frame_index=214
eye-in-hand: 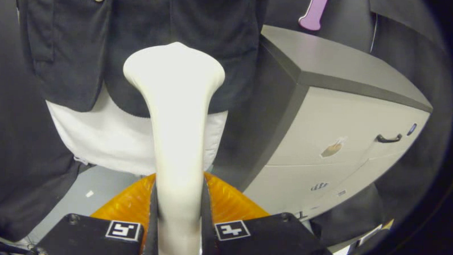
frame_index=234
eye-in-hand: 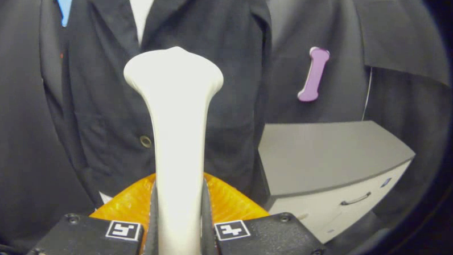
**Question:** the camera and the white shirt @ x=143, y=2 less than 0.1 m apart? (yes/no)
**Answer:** No.

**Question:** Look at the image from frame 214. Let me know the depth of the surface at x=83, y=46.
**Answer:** 0.158 m.

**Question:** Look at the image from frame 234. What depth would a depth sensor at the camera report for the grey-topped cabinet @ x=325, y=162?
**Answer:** 0.361 m.

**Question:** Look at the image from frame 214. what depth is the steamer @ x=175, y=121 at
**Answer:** 0.120 m.

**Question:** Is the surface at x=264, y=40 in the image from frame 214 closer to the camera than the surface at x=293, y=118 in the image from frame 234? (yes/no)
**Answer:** Yes.

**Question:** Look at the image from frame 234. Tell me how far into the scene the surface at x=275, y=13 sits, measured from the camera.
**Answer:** 0.630 m.

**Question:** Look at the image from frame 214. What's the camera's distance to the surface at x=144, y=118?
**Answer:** 0.245 m.

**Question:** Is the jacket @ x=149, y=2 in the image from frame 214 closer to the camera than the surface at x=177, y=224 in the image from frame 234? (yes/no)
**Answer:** No.

